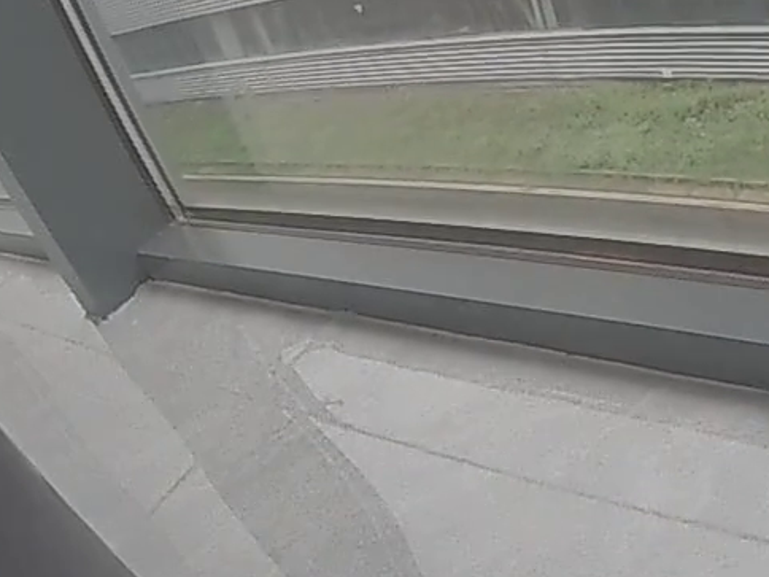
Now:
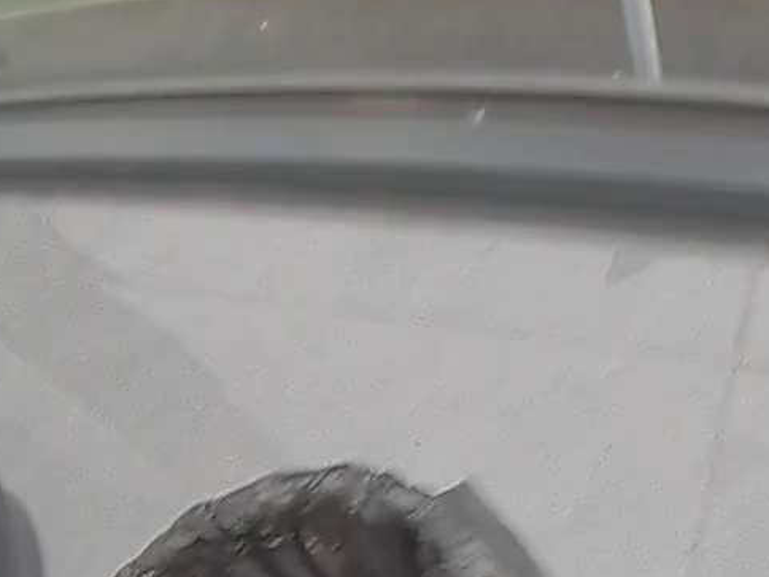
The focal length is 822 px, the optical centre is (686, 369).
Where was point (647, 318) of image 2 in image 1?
out of view
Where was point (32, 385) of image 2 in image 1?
[250, 546]
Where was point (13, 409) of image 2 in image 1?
[218, 571]
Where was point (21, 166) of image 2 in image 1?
[276, 283]
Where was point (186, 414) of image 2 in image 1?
out of view
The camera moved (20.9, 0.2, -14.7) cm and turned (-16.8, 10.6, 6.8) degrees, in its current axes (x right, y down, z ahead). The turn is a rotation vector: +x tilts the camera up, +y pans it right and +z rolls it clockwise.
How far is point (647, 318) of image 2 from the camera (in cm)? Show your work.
Same point in image 1: out of view, so can't triangulate
Estimated depth: about 62.4 cm
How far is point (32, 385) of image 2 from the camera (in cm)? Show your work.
Same point in image 1: (250, 546)
Lens distortion: too large to triangulate
Estimated depth: about 65.2 cm
